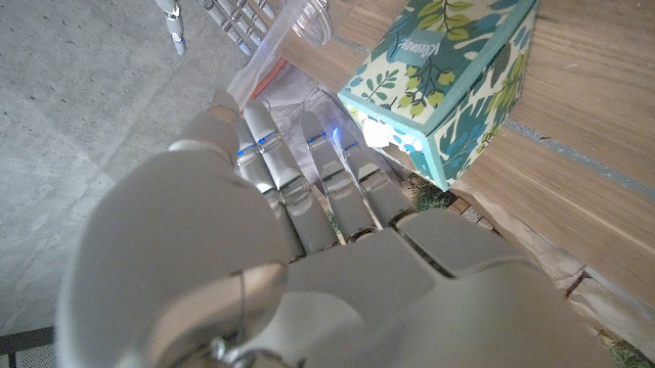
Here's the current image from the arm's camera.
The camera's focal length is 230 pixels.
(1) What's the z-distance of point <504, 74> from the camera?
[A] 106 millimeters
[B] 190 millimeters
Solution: [B]
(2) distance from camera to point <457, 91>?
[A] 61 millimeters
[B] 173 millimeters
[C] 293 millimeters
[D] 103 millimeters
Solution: [B]
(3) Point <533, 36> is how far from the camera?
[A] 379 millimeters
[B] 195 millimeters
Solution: [B]
